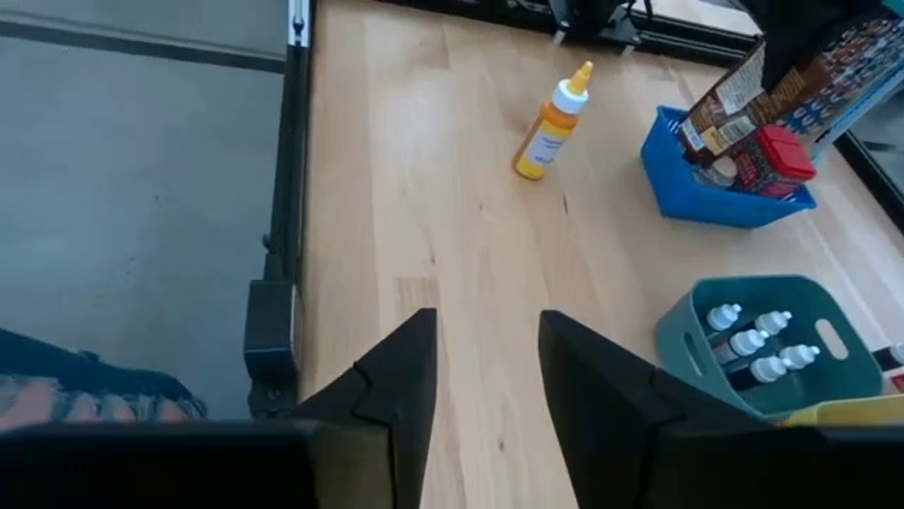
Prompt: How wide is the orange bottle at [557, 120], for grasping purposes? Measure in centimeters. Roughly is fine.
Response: Looks like 3 centimeters.

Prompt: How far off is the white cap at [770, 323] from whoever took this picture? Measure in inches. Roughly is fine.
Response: Close to 15 inches.

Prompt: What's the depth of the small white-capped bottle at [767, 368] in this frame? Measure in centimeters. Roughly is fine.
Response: Its depth is about 35 centimeters.

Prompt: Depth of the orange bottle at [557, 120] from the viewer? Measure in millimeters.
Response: 388 millimeters, roughly.

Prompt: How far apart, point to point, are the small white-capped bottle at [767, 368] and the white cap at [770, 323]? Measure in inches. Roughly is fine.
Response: Approximately 2 inches.

